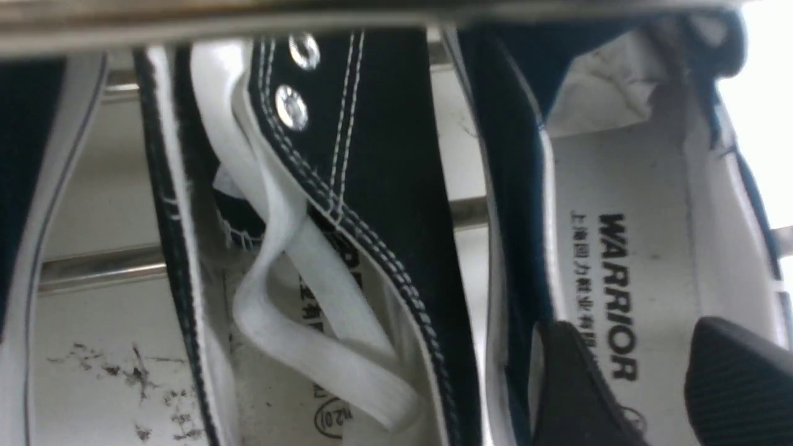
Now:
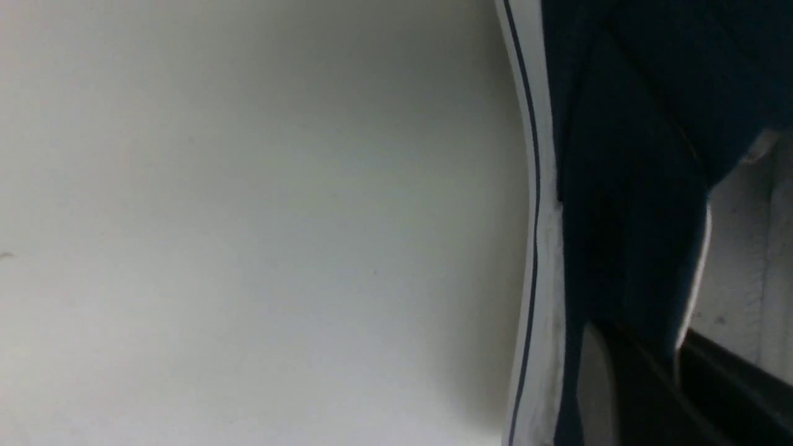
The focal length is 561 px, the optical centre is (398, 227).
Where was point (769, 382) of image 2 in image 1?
on the gripper
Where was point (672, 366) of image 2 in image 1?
on the gripper
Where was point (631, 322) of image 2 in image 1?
on the gripper
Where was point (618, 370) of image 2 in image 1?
on the gripper
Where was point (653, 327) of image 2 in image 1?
on the gripper
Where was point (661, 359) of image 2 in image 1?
on the gripper
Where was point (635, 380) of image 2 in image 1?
on the gripper
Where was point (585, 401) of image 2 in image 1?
on the gripper
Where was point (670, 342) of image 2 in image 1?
on the gripper
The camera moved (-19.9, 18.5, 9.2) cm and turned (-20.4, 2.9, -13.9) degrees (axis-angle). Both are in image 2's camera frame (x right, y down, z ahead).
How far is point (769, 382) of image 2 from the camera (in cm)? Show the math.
Match in image 1: it moves with the camera, so can't triangulate
Depth by eye ≈ 8.9 cm
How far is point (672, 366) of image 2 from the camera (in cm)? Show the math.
Match in image 1: it moves with the camera, so can't triangulate
Depth by eye ≈ 10.2 cm
